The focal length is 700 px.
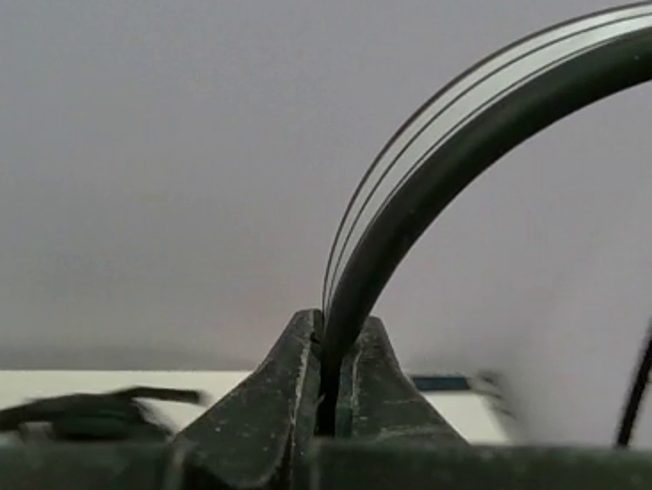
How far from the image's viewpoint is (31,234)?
0.629m

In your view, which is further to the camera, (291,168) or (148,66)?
(291,168)

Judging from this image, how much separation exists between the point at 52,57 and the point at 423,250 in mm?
398

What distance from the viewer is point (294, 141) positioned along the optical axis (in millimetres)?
624

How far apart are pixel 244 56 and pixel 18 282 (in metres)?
0.302

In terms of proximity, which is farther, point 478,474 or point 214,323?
point 214,323

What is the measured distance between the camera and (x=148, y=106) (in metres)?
0.574

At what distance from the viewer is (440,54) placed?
0.599 m

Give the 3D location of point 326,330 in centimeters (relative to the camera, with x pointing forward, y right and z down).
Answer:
(12.1, 0.0, 1.5)

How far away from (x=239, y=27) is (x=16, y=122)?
0.189 metres

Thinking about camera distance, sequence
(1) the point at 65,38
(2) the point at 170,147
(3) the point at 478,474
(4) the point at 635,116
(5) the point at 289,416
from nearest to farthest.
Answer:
(3) the point at 478,474 → (5) the point at 289,416 → (1) the point at 65,38 → (2) the point at 170,147 → (4) the point at 635,116

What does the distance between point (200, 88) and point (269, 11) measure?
84 millimetres

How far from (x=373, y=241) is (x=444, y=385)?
32.27 inches

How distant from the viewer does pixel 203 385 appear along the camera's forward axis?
0.778m

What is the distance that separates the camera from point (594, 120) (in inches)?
26.70

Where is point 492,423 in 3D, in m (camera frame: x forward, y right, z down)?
(0.906, 0.220, 0.235)

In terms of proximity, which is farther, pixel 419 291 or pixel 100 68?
pixel 419 291

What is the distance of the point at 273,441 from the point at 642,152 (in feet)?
2.406

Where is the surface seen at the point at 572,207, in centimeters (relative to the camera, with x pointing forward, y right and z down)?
(74.8, 26.9, -4.1)

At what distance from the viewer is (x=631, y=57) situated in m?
0.097

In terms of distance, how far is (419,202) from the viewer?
0.108m

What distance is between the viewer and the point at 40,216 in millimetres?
618

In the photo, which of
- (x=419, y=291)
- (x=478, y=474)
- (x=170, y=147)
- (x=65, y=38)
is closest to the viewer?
(x=478, y=474)
